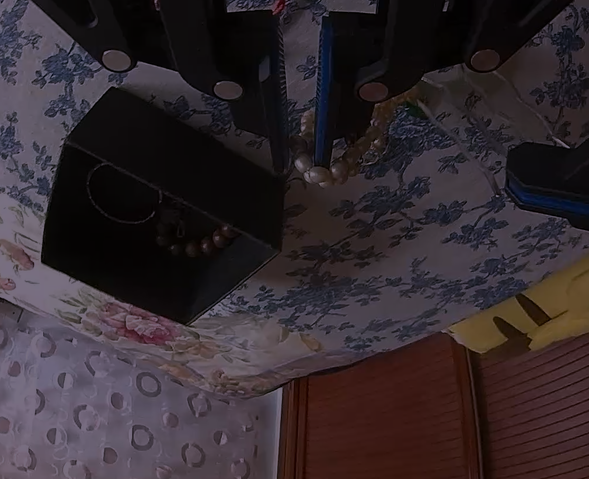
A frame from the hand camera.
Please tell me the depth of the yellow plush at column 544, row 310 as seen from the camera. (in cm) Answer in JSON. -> {"answer_cm": 51.2}
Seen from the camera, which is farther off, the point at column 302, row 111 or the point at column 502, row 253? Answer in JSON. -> {"answer": "point at column 502, row 253"}
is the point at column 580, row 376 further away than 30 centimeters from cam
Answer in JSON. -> {"answer": true}
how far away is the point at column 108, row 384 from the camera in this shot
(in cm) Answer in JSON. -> {"answer_cm": 168.9}
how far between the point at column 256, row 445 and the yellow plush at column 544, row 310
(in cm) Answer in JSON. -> {"answer_cm": 203.5}
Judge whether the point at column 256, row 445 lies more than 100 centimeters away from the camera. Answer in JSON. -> {"answer": true}
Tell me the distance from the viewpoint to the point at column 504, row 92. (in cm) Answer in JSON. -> {"answer_cm": 16.9}
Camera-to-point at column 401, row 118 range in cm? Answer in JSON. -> {"answer_cm": 19.1}
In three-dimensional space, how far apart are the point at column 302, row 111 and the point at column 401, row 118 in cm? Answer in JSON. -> {"answer_cm": 5.6}
